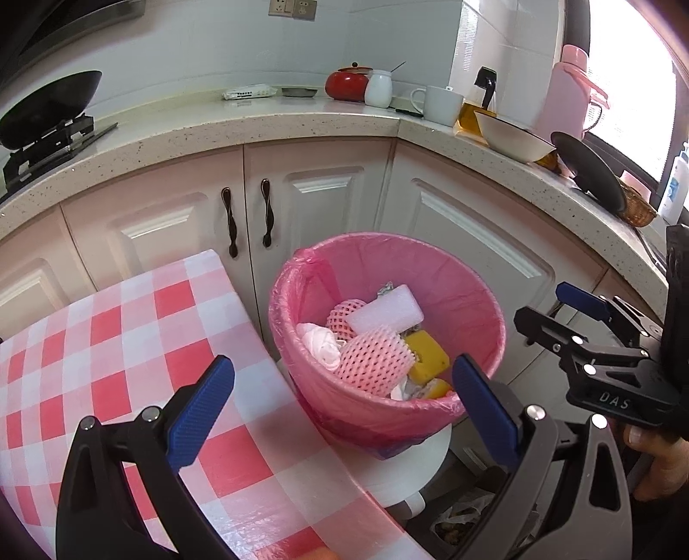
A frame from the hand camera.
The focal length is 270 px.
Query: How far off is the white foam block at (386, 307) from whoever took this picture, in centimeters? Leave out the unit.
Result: 31.6
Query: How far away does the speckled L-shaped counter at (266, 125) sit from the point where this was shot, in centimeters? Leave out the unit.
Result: 29.7
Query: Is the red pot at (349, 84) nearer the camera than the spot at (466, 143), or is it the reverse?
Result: spot at (466, 143)
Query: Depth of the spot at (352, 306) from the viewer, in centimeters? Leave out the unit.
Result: 37.8
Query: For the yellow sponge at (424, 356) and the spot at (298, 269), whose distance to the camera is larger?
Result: yellow sponge at (424, 356)
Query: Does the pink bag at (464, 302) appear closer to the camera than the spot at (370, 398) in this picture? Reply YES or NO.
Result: NO.
